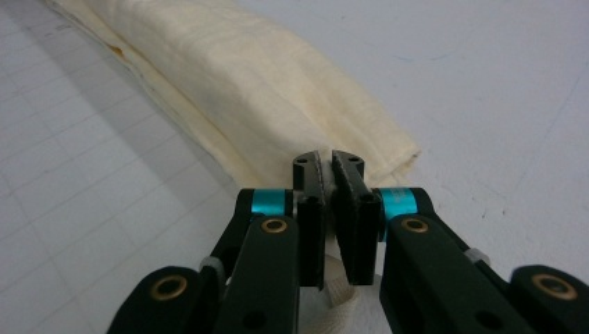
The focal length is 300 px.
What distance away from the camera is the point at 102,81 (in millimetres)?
168

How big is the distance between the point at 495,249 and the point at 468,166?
0.140 ft

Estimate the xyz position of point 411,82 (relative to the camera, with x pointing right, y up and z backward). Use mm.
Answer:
(72, 52, -183)

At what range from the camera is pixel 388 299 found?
72mm

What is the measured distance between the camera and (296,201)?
0.09 m

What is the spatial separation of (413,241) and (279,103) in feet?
0.27

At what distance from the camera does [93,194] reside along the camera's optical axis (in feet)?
0.42

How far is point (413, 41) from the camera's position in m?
0.21

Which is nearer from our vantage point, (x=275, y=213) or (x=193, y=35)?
(x=275, y=213)

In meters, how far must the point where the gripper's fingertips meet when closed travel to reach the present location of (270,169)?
0.02

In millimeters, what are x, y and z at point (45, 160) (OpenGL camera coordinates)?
(-114, 3, -138)

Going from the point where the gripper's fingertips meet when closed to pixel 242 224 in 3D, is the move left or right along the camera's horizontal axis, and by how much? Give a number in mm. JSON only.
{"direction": "left", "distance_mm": 22}

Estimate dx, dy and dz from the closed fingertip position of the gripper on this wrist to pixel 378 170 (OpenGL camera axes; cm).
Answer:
(2.5, 0.7, -0.8)

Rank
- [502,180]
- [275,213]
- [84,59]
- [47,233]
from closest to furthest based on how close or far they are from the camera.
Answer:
[275,213], [47,233], [502,180], [84,59]

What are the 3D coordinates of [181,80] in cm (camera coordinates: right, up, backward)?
(-5.9, 4.6, -15.7)

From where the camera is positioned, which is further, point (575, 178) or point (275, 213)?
point (575, 178)

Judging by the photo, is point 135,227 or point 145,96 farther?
point 145,96

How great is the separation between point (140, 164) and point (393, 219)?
0.384ft

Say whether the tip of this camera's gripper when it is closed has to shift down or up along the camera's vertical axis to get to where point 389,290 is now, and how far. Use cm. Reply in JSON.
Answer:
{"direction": "down", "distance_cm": 2.1}

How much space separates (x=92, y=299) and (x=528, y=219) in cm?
18.1

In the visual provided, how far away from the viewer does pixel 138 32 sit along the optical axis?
6.63 inches

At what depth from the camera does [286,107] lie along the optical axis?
126mm

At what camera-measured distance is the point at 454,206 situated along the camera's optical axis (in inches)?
5.35

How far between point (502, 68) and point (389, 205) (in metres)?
0.18

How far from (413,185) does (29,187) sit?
0.17 m

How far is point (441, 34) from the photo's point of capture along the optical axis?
215 mm

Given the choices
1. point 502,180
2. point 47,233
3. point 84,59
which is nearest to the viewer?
point 47,233
